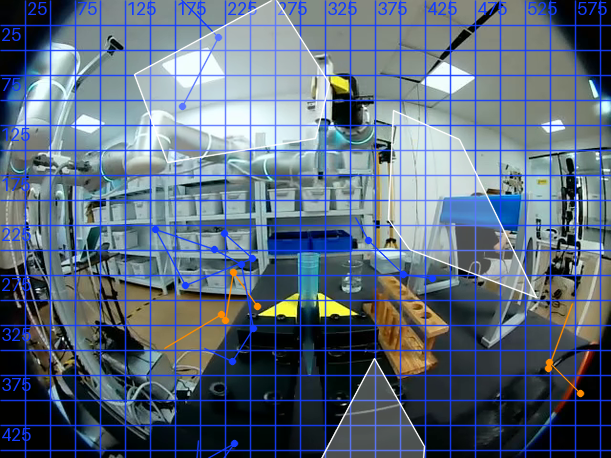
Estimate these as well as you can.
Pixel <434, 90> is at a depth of 6 ft.
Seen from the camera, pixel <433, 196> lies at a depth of 8 ft.
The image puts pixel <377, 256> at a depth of 2 ft.
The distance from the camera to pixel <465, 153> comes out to 8 ft.
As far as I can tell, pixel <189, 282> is 6 ft from the camera.
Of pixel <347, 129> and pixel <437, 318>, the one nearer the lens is pixel <437, 318>.
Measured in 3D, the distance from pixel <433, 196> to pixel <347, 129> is 9 ft.
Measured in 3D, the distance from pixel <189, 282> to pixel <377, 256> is 7 ft.
